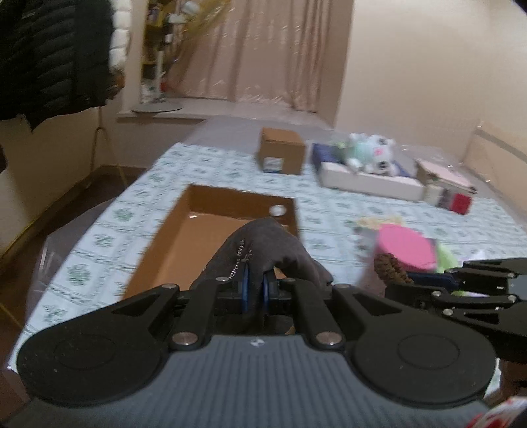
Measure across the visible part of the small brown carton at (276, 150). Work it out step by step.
True span ~ 13.8 cm
Edges: (259, 148), (305, 154)
Span in pixels = sqrt((305 - 259)**2 + (154 - 148)**2) = 46 px
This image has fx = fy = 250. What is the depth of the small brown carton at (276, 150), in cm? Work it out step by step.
Distance = focal length * true span / span in pixels = 250 * 13.8 / 46 = 75.0 cm
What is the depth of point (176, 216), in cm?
41.7
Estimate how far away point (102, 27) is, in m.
0.61
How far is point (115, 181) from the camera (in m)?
1.58
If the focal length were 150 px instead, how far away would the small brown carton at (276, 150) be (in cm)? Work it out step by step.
Distance = focal length * true span / span in pixels = 150 * 13.8 / 46 = 45.0 cm
